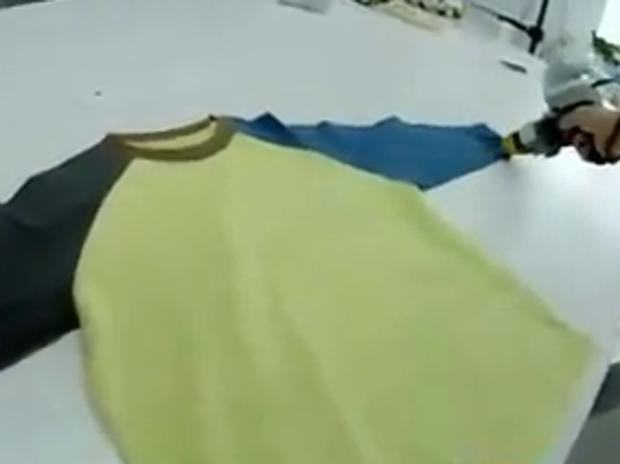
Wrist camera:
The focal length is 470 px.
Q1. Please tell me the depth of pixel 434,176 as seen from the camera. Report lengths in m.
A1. 0.517 meters.

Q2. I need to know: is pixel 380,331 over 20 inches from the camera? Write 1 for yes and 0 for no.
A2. 0

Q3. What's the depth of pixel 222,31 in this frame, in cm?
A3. 79.0 centimeters.

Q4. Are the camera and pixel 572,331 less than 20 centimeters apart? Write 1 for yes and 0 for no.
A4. 0

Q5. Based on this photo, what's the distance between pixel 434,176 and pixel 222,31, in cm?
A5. 50.0 centimeters.

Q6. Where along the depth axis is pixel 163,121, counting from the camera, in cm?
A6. 46.9 centimeters.

